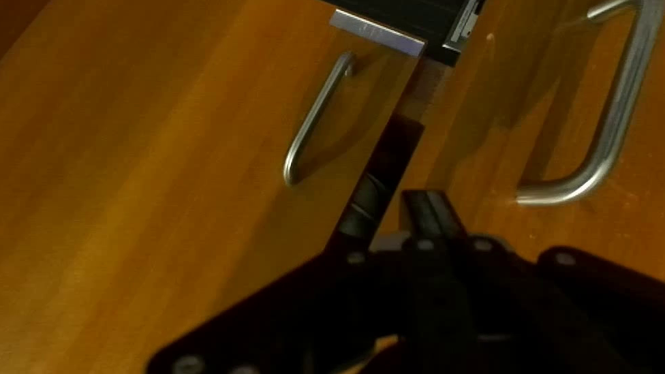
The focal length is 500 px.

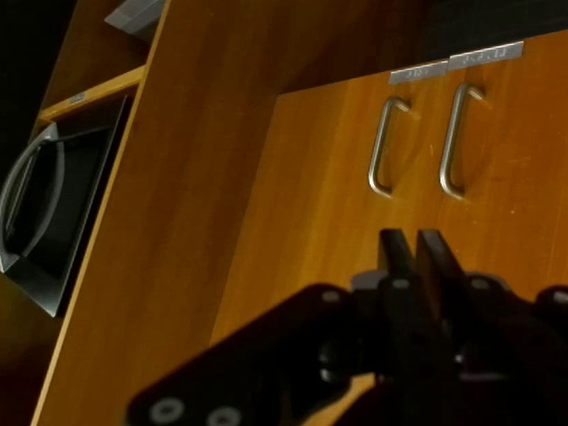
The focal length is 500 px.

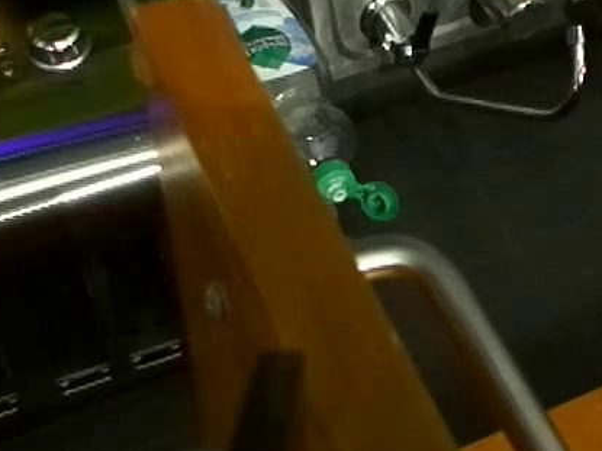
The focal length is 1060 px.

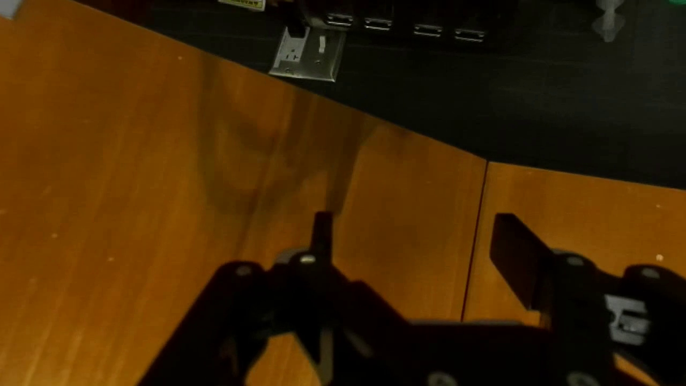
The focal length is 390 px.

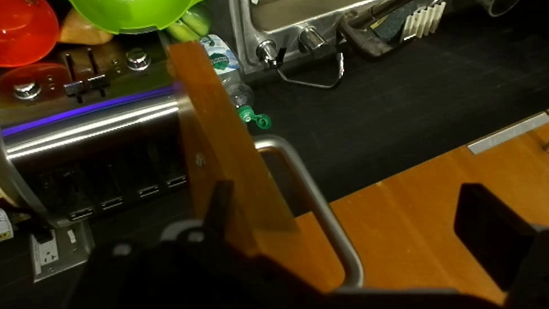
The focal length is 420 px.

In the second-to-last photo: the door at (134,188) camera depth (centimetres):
16
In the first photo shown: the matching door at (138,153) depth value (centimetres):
36
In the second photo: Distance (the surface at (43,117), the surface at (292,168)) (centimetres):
70
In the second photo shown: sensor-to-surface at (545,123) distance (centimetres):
39
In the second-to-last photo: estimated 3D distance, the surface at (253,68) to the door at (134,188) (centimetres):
57
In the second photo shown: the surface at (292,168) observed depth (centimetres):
65
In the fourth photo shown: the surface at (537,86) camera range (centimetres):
57
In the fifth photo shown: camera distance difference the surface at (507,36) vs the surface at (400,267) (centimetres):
67
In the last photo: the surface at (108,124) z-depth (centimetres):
65
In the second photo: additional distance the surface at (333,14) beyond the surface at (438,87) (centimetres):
31
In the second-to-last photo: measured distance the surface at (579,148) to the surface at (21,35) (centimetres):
59
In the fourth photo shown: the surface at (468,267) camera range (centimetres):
20
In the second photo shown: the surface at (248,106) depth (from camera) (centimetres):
71
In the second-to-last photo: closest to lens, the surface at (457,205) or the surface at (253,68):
surface at (457,205)
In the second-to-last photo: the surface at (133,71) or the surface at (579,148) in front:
surface at (133,71)
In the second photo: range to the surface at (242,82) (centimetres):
70
